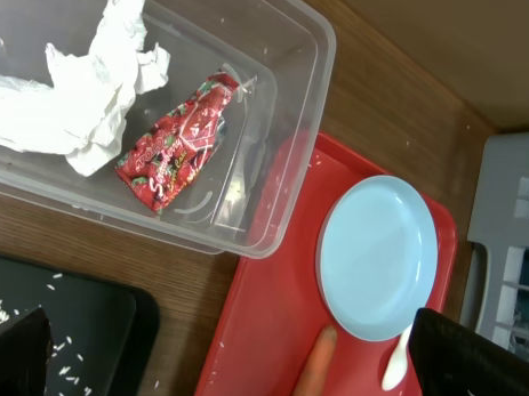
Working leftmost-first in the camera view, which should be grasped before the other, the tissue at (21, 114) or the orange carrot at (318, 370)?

the tissue

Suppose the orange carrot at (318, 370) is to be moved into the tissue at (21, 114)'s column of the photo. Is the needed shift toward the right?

no

